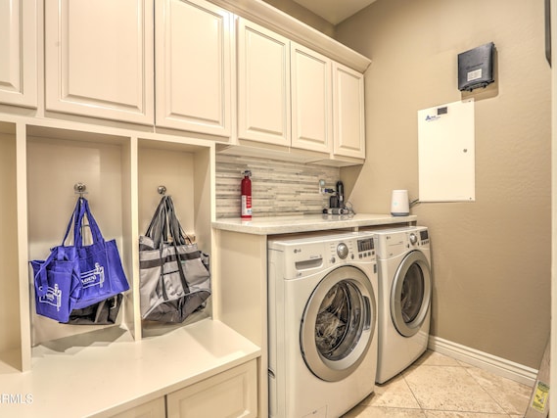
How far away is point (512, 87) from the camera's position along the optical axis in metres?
1.80

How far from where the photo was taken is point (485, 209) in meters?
1.93

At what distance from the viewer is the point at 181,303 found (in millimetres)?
1511

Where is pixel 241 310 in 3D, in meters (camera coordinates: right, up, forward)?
(-0.20, -0.55, 1.49)

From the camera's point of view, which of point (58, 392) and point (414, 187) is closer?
point (58, 392)

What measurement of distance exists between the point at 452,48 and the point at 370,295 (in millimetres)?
1902

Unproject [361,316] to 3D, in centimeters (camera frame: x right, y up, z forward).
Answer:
(47, -61, 158)

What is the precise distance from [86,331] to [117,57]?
4.84 ft

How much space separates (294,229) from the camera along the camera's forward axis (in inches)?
56.1

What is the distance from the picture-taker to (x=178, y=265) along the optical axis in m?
1.56

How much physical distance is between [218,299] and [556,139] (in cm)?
165

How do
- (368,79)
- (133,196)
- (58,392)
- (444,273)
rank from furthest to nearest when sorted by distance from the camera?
(368,79) > (444,273) > (133,196) > (58,392)

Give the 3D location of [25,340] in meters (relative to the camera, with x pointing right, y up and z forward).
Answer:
(-1.08, -0.56, 1.17)

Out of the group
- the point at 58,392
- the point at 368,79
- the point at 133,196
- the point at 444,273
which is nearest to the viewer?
the point at 58,392

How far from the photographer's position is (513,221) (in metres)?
1.82

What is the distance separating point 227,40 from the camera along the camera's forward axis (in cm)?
171

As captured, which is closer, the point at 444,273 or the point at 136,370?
the point at 136,370

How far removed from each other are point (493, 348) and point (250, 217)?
6.23 feet

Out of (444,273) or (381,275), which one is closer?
(381,275)

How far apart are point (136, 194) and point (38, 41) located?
751mm

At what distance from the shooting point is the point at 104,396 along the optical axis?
101 cm

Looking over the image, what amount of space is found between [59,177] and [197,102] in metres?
0.84

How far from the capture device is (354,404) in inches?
59.5
